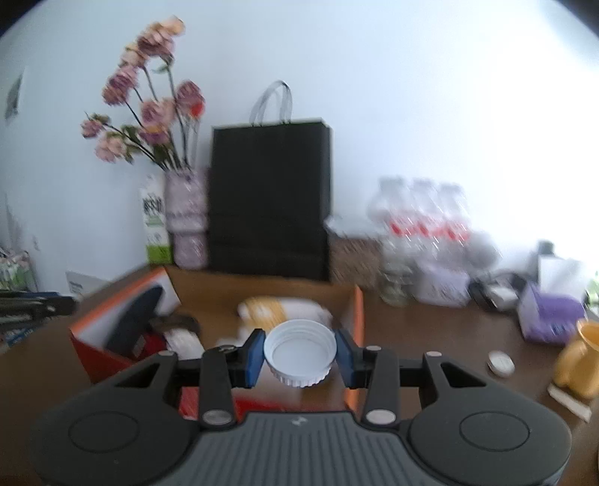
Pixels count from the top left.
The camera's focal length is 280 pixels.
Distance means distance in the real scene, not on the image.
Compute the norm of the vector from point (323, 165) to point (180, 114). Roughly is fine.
0.31 m
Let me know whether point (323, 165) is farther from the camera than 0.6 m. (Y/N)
N
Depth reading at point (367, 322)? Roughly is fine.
0.44 m
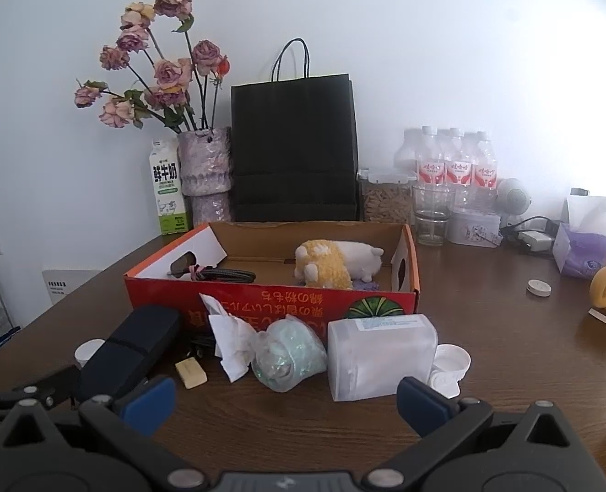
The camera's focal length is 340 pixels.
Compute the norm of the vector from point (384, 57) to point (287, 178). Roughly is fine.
0.36 m
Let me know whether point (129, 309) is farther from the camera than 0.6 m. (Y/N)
N
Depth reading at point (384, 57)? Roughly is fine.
0.66 m
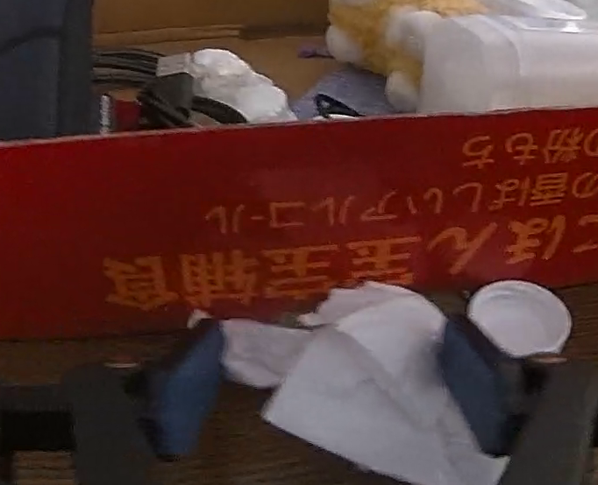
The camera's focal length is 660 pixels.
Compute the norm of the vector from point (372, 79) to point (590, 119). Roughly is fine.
0.16 m
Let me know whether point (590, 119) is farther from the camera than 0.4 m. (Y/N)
N
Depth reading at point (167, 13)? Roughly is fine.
0.35 m
